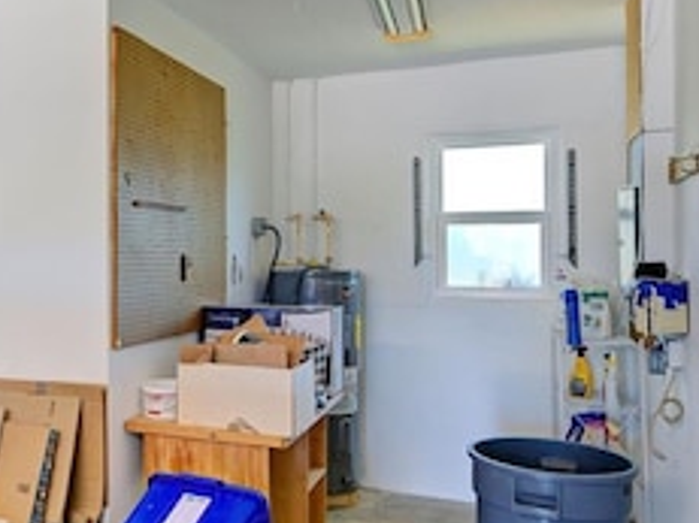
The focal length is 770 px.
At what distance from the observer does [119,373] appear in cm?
301

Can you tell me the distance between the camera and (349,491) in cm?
472

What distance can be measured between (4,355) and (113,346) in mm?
501

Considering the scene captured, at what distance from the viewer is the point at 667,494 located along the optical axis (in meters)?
3.58

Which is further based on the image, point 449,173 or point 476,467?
point 449,173

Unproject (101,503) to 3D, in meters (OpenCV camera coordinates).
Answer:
(-0.98, 0.94, 2.89)

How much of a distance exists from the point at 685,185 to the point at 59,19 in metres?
2.36

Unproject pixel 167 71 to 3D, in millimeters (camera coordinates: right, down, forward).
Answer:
(-847, -874, 3416)

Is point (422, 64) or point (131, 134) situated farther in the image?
point (422, 64)

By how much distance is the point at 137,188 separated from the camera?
313 cm

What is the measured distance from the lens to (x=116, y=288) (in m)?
2.94

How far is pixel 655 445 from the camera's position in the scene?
3.71m

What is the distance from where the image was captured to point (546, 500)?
117 inches

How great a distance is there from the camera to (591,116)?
4.79 meters

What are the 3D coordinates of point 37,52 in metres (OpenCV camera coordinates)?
(-1.27, -0.85, 2.89)

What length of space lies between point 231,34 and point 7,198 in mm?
1629

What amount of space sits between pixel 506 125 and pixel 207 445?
2702 mm

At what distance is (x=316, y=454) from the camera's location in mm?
4009

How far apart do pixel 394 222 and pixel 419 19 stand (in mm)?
1432

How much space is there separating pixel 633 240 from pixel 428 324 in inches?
58.9
